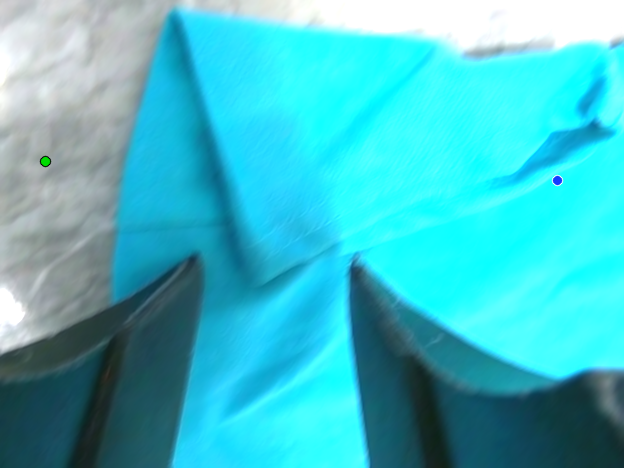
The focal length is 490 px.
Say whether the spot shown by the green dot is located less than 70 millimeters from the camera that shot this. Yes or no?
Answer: no
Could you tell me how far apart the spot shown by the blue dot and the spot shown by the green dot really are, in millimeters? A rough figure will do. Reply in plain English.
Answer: Measured in 3D, the distance from the spot shown by the blue dot to the spot shown by the green dot is 188 millimeters.
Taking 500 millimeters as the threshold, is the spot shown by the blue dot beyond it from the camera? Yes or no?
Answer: no
